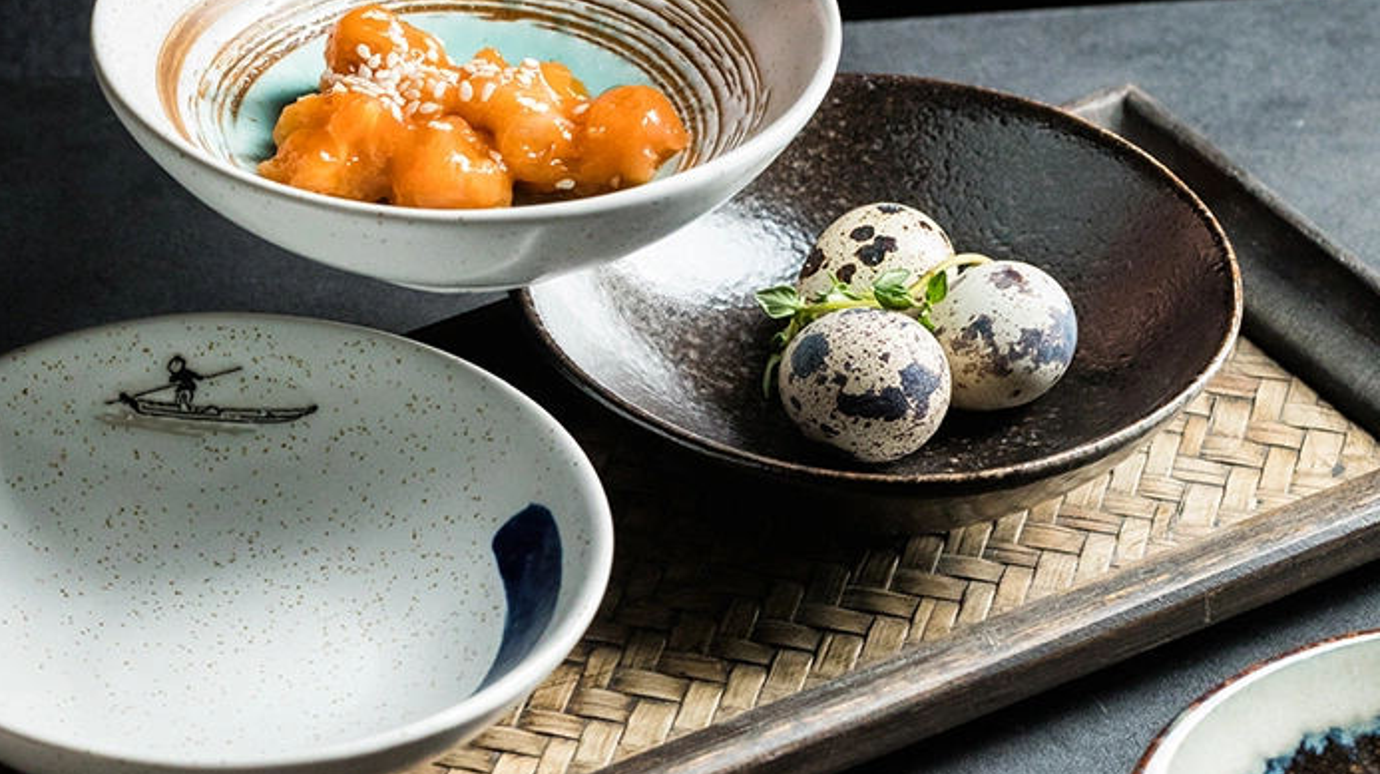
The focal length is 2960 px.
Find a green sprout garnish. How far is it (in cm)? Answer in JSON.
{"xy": [853, 299], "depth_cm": 56.9}
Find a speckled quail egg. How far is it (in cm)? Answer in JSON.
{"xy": [865, 383], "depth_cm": 54.0}
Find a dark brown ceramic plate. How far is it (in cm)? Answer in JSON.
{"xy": [988, 205], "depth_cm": 62.3}
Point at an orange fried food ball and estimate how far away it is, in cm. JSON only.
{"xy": [337, 146], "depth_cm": 51.3}
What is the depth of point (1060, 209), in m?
0.618
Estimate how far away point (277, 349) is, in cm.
54.4
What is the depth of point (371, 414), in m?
0.537
